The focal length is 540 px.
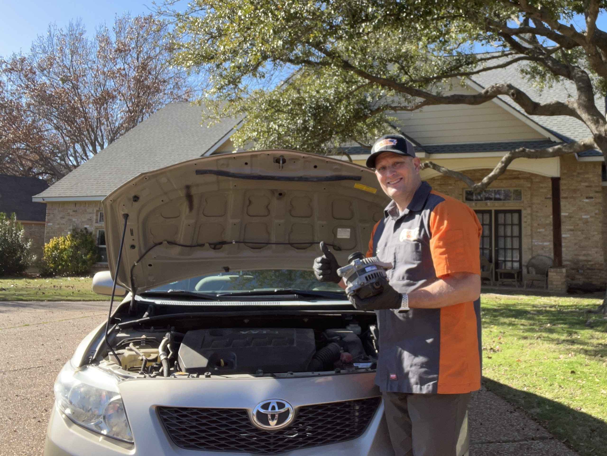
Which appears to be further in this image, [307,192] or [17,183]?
[17,183]

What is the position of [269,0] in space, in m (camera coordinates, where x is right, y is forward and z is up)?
(-0.52, 8.19, 3.42)

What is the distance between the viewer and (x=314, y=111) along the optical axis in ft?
36.7

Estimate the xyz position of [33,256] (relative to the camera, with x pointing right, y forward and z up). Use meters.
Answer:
(-10.64, 21.39, -1.12)

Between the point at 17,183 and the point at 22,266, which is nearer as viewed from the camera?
the point at 22,266

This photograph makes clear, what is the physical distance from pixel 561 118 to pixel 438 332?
15820 millimetres

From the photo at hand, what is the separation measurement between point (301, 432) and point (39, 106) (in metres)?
38.2

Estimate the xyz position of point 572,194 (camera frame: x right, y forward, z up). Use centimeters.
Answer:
(737, 1489, 93)

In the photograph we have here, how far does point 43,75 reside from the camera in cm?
3550

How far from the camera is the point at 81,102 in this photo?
117ft

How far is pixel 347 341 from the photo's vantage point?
355cm

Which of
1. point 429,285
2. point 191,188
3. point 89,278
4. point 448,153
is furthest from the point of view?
point 89,278

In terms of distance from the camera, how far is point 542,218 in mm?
15352

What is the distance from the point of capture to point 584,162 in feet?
48.4

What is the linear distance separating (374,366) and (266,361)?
0.59 meters

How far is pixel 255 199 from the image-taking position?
151 inches

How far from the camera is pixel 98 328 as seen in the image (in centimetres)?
345

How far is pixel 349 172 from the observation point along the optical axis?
3430 mm

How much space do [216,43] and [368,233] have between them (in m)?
7.19

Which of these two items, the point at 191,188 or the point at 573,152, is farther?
the point at 573,152

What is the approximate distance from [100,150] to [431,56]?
3029cm

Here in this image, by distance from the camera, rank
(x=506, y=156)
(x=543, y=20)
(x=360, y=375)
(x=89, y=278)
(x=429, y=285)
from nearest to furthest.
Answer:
(x=429, y=285)
(x=360, y=375)
(x=543, y=20)
(x=506, y=156)
(x=89, y=278)

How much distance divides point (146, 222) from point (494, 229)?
14.0 m
